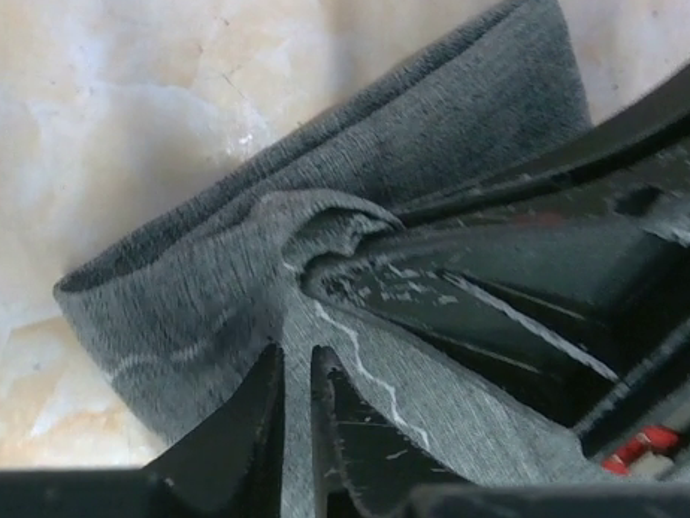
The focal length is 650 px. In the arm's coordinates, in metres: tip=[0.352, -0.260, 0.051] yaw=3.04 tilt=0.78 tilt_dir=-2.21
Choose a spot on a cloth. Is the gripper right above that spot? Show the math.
Cloth: pixel (184, 297)
Going straight down, the gripper lands at: (253, 332)
Offset right in the image ≈ -0.019 m
Offset up in the image ≈ 0.011 m
Image right, in the arm's axes = (cos(yaw), sin(yaw)) = (cos(3.04), sin(3.04)) = (-0.995, 0.101)
Image up, in the arm's axes = (-sin(yaw), cos(yaw)) = (-0.101, -0.995)
Move = offset right · image right + offset up · image up = -0.019 · (-0.995, 0.101) + 0.011 · (-0.101, -0.995) = (0.018, -0.013) m
Goal = tip + move = (0.352, -0.260) + (0.018, -0.013) = (0.370, -0.273) m
Length of the move = √(0.018² + (-0.013)²) = 0.022 m
Lined up (within 0.02 m)? 0.022 ≥ 0.02, so no
